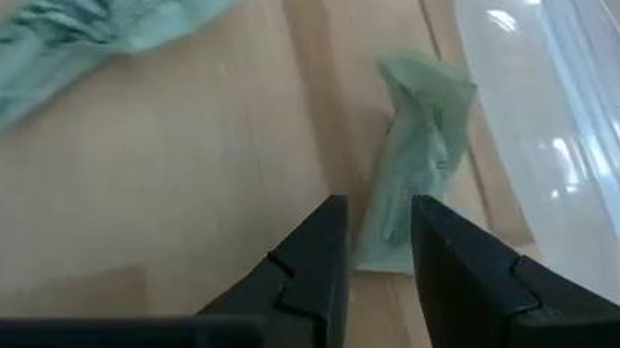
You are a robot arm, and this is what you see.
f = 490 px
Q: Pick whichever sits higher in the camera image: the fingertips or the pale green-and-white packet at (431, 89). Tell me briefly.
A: The pale green-and-white packet at (431, 89) is higher in the camera image.
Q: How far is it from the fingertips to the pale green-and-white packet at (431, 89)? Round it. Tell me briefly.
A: approx 4 cm
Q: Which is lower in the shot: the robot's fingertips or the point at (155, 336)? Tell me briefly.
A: The point at (155, 336) is lower in the shot.
